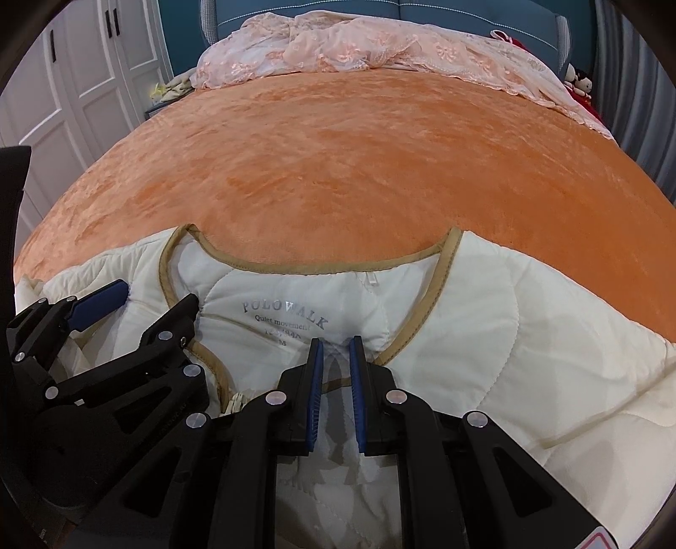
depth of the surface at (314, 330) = 0.112 m
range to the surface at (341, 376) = 0.101 m
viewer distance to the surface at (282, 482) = 0.074 m
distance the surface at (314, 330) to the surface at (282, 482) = 0.066 m
